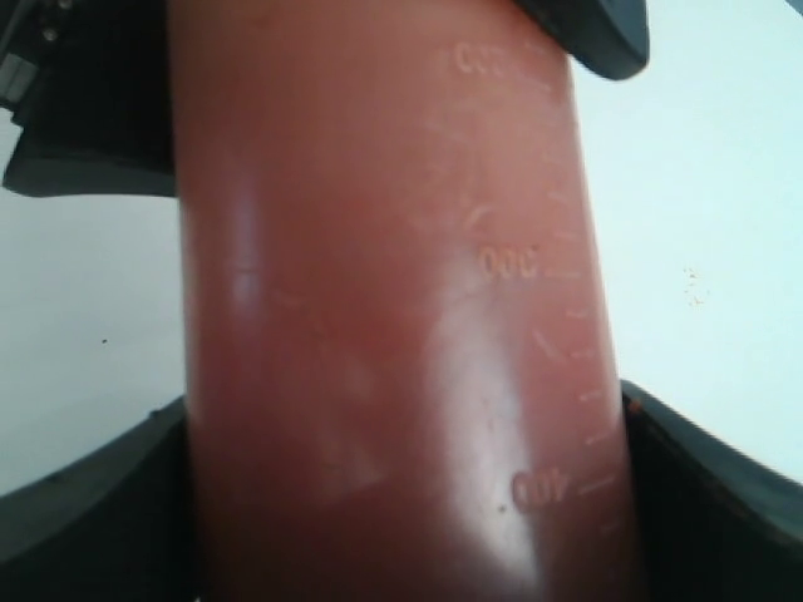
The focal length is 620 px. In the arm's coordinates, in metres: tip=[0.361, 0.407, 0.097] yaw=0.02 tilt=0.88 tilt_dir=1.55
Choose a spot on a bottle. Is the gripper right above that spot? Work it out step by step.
Bottle: pixel (390, 326)
Where the gripper would land: (408, 448)
Gap right in the picture ≈ -0.007 m
Gap up in the picture ≈ 0.000 m
Picture right, in the arm's axes = (cos(yaw), sin(yaw)) = (cos(0.02), sin(0.02)) = (1.000, 0.020)
Picture up, in the arm's axes = (-sin(yaw), cos(yaw)) = (-0.020, 1.000)
Move = gap right × picture right + gap up × picture up = -0.007 × (1.000, 0.020) + 0.000 × (-0.020, 1.000) = (-0.007, 0.000) m
New position = tip + move = (0.361, 0.407) + (-0.007, 0.000) = (0.354, 0.407) m
Distance to move = √((-0.007)² + 0.000²) = 0.007 m
Lined up (within 0.02 m)? 0.007 < 0.02, so yes
